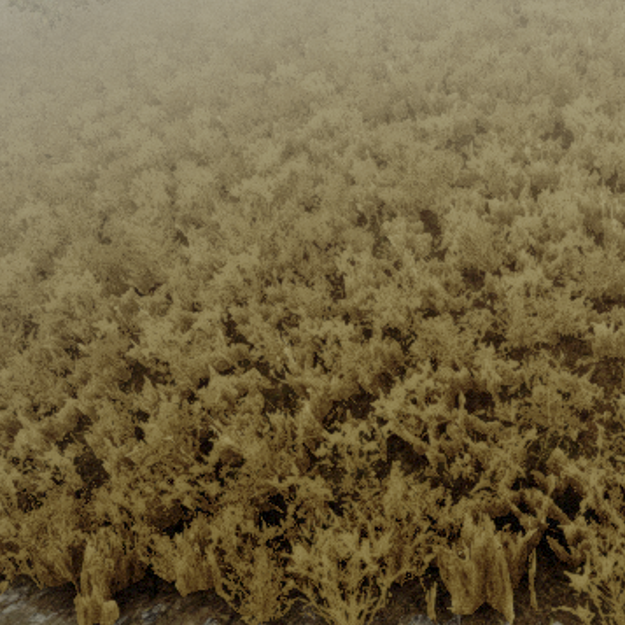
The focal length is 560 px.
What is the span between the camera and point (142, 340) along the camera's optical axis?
606 cm

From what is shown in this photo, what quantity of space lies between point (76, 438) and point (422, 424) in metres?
3.64

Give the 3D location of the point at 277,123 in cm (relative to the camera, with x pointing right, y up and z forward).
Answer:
(-51, 301, 882)

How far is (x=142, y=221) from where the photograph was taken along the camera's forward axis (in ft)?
26.7

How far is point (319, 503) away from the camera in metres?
4.35

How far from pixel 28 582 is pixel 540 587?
3.98 meters

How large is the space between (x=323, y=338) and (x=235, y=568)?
2.09 metres

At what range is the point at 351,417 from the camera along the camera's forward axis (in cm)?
493

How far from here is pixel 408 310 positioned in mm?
5515

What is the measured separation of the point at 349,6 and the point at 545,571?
37.7ft

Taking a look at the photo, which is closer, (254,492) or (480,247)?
(254,492)

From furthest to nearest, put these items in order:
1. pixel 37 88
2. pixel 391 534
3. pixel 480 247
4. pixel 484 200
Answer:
pixel 37 88 > pixel 484 200 > pixel 480 247 > pixel 391 534

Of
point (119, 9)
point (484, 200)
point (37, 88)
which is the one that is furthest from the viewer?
point (119, 9)

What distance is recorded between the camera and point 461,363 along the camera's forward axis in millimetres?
4653

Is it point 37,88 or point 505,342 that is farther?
point 37,88

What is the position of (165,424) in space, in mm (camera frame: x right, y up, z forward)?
(-1196, -923, 5013)

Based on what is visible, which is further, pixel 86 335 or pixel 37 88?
pixel 37 88

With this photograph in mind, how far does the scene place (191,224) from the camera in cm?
782

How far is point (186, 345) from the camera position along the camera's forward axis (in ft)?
20.5

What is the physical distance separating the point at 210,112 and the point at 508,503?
8.82 metres

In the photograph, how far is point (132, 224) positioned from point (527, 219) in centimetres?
530

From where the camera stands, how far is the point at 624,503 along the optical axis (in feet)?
11.3

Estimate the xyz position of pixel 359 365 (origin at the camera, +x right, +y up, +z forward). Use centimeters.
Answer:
(44, -44, 489)
